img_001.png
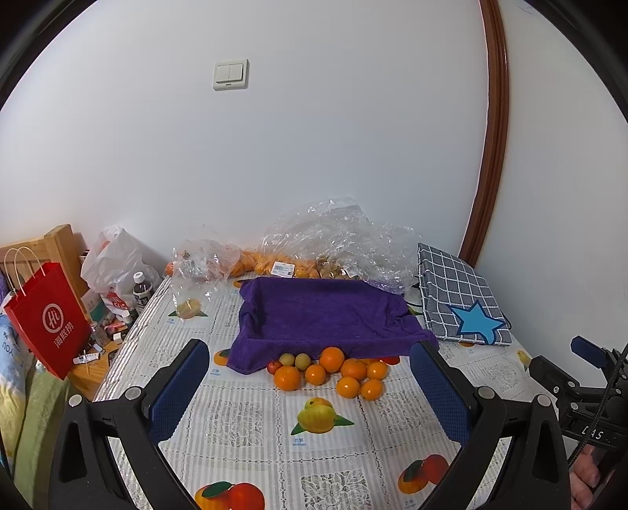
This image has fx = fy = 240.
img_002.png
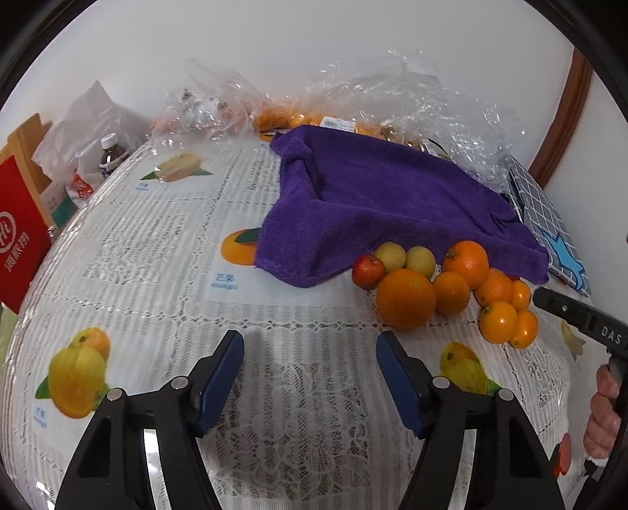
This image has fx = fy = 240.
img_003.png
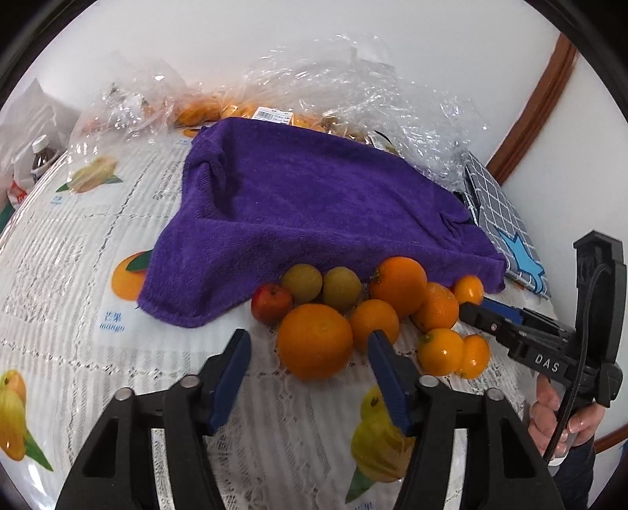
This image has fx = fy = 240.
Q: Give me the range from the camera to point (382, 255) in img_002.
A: 0.170 metres
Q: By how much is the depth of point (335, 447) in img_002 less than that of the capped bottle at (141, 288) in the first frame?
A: 0.422 metres
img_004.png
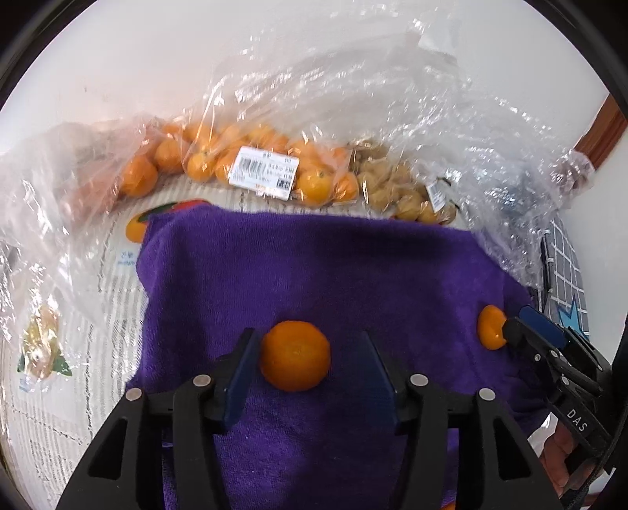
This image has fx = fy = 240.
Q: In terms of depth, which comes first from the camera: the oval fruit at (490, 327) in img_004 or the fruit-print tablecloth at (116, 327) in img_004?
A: the fruit-print tablecloth
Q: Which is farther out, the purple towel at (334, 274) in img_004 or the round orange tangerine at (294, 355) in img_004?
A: the purple towel
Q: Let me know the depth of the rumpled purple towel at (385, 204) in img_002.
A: 0.238 metres
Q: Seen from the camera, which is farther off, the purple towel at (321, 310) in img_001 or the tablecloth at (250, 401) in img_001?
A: the purple towel
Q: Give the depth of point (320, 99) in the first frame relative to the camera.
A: 0.497 metres
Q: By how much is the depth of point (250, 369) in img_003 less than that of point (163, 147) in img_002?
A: 0.098 metres
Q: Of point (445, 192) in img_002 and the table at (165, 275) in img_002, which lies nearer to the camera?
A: the table at (165, 275) in img_002
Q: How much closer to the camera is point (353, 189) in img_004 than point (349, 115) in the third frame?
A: 0.125 metres
